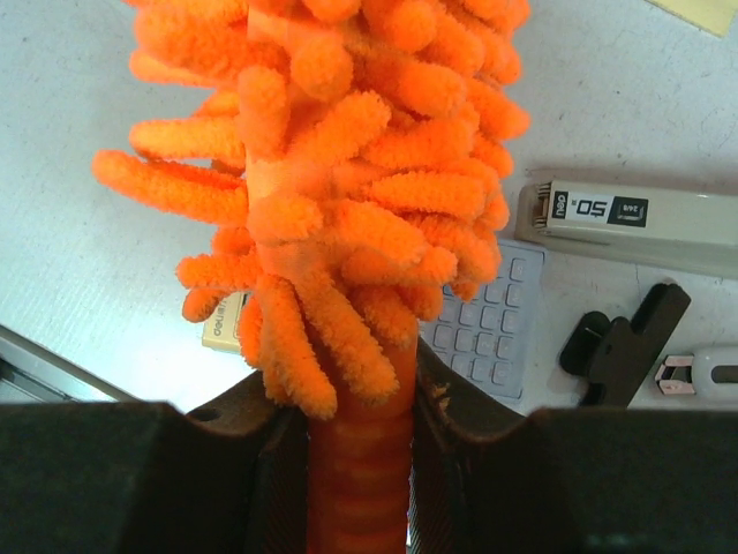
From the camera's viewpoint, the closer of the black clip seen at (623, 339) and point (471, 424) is point (471, 424).
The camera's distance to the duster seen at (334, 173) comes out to 0.080 m.
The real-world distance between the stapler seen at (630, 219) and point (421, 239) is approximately 0.167 m.
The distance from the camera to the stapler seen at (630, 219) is 0.203 m.
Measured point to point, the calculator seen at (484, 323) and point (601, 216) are 0.072 m apart.
